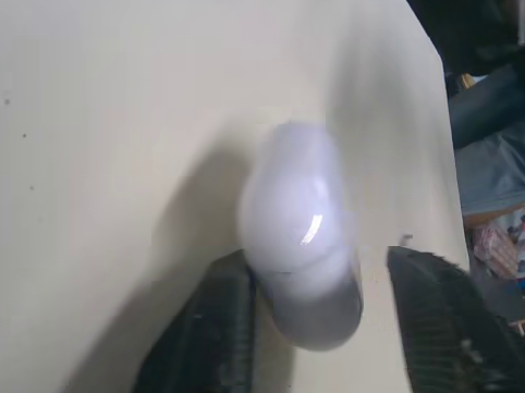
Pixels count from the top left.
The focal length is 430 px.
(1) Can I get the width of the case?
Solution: 2.1 cm
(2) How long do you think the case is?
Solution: 4.7 cm
